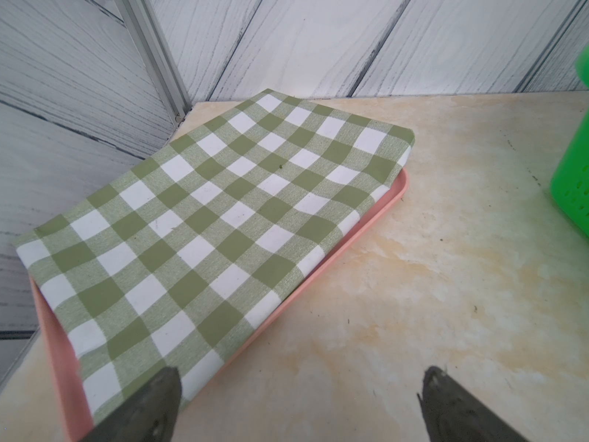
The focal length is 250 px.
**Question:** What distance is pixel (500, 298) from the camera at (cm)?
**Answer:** 16.5 cm

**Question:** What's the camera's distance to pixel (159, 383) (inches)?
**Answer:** 3.0 in

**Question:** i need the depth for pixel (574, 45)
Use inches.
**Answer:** 11.8 in

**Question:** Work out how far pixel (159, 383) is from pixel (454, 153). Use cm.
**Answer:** 29.7 cm

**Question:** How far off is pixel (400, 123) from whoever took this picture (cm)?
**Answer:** 30.4 cm

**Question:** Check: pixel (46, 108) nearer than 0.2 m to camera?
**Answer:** No

